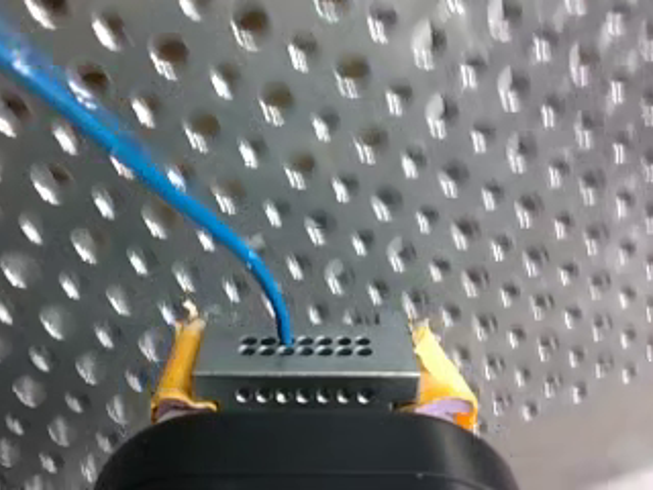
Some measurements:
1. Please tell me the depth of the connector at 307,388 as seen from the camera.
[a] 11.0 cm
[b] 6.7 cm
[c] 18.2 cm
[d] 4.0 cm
a
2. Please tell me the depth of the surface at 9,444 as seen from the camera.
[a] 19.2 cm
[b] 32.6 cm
a
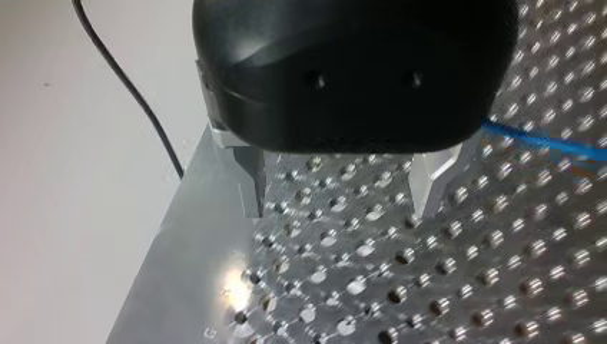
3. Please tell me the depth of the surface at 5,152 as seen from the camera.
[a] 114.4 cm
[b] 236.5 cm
a
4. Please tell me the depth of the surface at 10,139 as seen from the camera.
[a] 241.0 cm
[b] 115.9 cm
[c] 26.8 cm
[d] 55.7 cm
b
